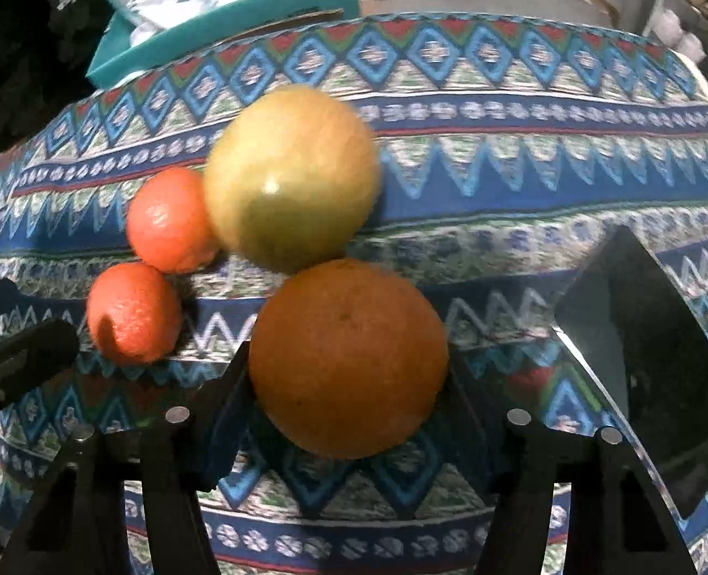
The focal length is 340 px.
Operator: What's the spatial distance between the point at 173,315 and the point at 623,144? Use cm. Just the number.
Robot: 26
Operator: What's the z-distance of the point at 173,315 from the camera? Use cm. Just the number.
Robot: 13
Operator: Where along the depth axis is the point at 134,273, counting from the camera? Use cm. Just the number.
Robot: 12
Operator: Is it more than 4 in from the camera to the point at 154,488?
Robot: no
